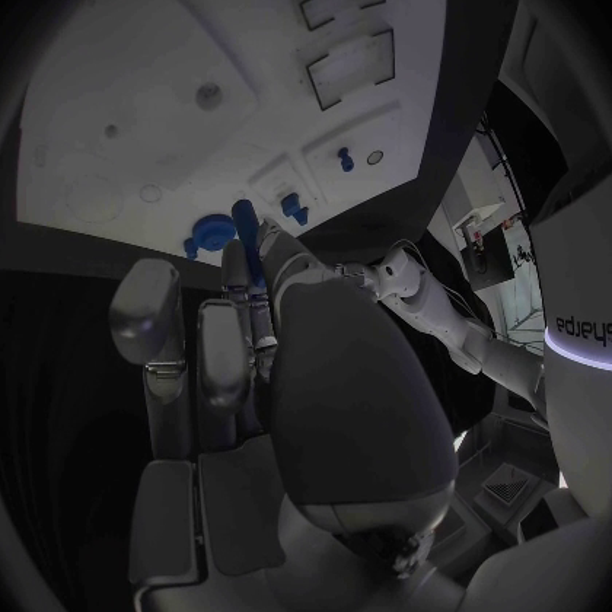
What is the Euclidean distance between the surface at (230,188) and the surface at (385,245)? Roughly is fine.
526 mm

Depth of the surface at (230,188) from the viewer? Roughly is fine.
200 mm

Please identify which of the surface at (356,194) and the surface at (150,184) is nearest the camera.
The surface at (150,184)

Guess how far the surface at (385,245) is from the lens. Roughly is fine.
596 mm

